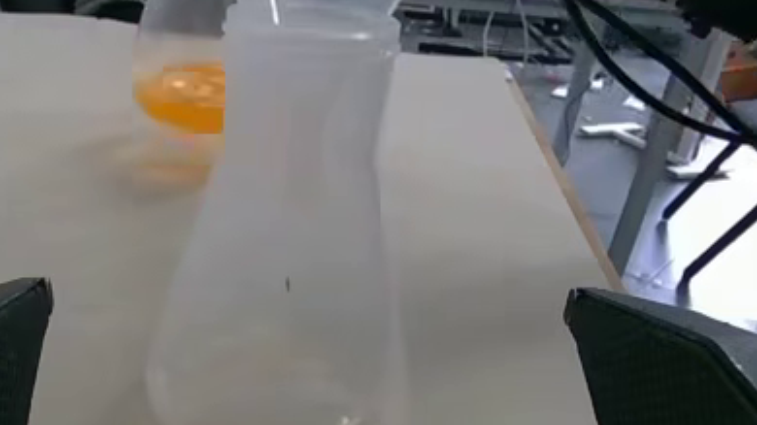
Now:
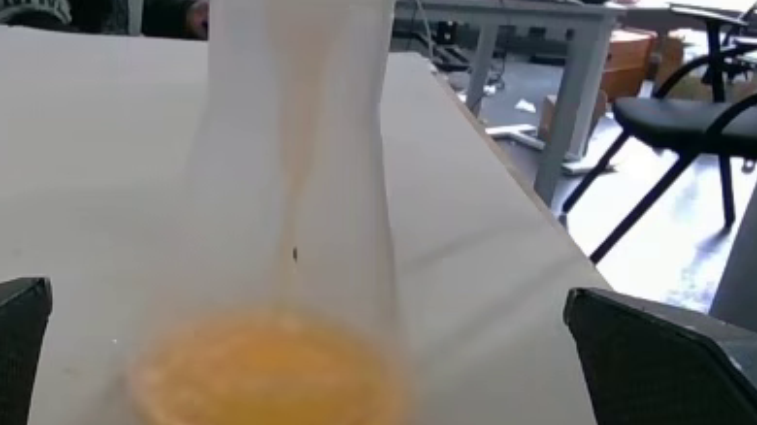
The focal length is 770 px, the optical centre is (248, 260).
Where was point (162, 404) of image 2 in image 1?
[178, 404]
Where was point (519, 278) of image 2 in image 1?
hidden
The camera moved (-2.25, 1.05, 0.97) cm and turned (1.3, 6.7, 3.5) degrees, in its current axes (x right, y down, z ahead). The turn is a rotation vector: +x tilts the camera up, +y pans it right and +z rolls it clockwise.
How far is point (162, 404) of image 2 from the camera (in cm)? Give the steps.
Same point in image 1: (178, 404)
Lens distortion: small
Corrected for the turn = (178, 404) rotated by (-1.3, -6.7, -3.5) degrees = (95, 432)
Disparity in x = 95 - 162 = -67 px
Pixels from centre = 95 - 248 = -153 px
Depth = (focal length * move right - pixels from centre * move ahead) / disparity = (770 * (-2.25) - (-153) * 0.97) / (-67) = (-1732.5 - (-148.41)) / (-67) = -1584.09 / (-67) = 23.6 cm
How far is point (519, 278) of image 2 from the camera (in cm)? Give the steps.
Same point in image 1: hidden, so can't triangulate
Depth: about 35.7 cm
